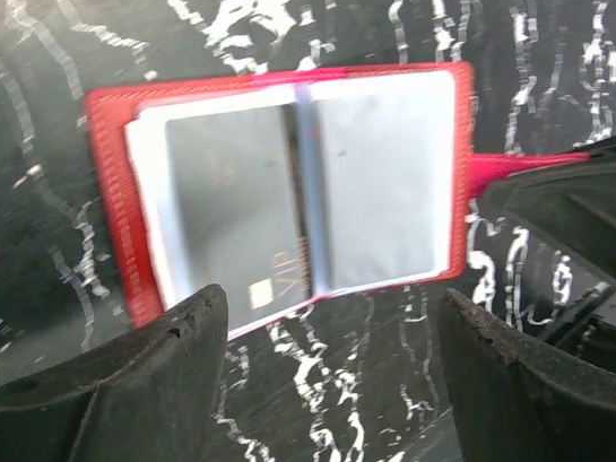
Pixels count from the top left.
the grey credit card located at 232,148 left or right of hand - Left
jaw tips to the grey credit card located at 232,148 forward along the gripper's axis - 6 centimeters
